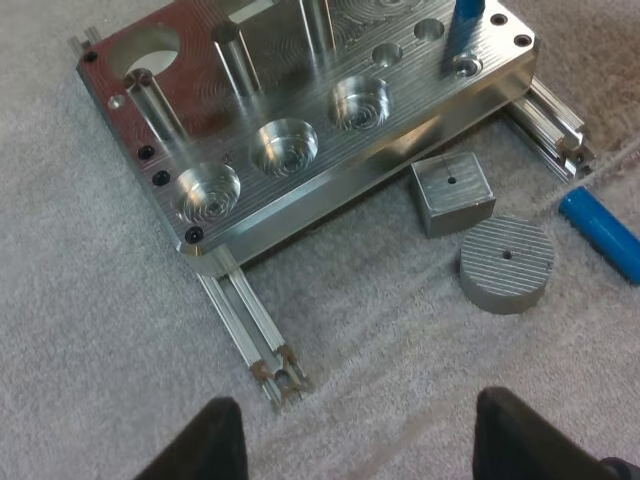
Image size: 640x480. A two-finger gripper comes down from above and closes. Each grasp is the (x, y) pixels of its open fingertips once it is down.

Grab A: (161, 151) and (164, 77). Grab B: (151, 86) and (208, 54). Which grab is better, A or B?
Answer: A

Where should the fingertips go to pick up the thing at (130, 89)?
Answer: [[129, 131], [188, 98]]

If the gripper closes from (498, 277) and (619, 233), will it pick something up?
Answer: No

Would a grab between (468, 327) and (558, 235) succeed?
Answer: Yes

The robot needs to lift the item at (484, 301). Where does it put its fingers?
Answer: [[441, 256], [565, 287]]

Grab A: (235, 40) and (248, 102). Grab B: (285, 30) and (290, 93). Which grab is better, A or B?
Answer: A

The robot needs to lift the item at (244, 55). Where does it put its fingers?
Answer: [[209, 82], [270, 59]]

